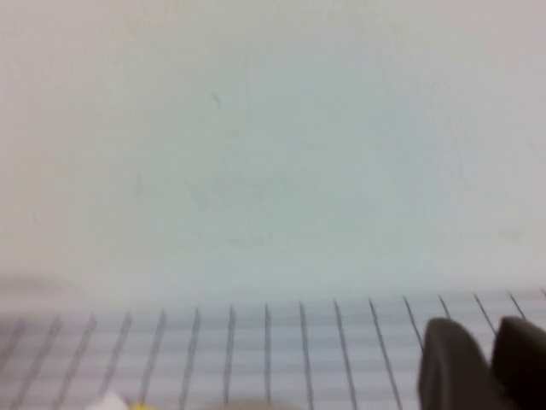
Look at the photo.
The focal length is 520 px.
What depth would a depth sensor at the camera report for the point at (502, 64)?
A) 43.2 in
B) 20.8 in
B
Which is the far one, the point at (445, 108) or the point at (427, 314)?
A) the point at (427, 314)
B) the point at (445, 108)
A
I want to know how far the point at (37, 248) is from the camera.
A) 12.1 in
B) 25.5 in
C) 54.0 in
B
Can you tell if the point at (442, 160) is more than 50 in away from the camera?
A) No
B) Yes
A
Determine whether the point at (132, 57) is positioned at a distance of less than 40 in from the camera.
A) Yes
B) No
A
